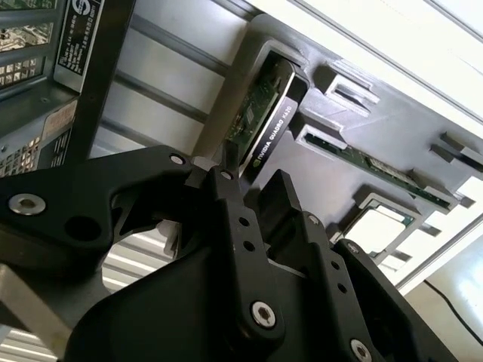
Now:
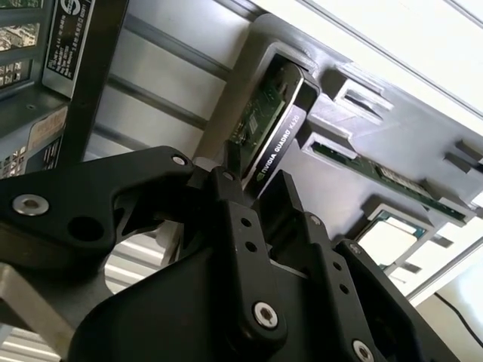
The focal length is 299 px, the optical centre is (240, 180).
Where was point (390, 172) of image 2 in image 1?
[379, 162]
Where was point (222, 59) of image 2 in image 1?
[221, 57]
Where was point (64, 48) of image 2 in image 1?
[74, 46]
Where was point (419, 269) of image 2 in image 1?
[410, 257]
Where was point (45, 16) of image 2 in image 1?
[58, 16]
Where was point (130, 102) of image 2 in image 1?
[135, 97]
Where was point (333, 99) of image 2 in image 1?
[324, 93]
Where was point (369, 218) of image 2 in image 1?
[360, 206]
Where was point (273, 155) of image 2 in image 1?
[268, 143]
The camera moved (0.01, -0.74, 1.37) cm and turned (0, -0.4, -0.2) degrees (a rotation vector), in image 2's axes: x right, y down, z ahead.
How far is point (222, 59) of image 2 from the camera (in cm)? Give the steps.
Match in image 1: (221, 57)
Lens distortion: small
Corrected for the turn = (221, 57) rotated by (0, 0.4, 0.2) degrees = (224, 57)
Shift in x = 224 − 222 = 2 px, too small to triangulate
Estimated depth ≈ 19.1 cm
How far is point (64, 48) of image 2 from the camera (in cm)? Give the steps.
Match in image 1: (74, 46)
Lens distortion: small
Corrected for the turn = (74, 46) rotated by (0, 0.4, 0.2) degrees = (77, 46)
Shift in x = 77 − 64 = 13 px
Pixels from centre = 77 − 240 = -163 px
Depth = (focal length × move right − pixels from centre × move ahead) ÷ shift = (299 × 0.01 − (-163) × 1.37) ÷ 13 = (2.99 − (-223.31)) ÷ 13 = 226.3 ÷ 13 = 17.4 cm
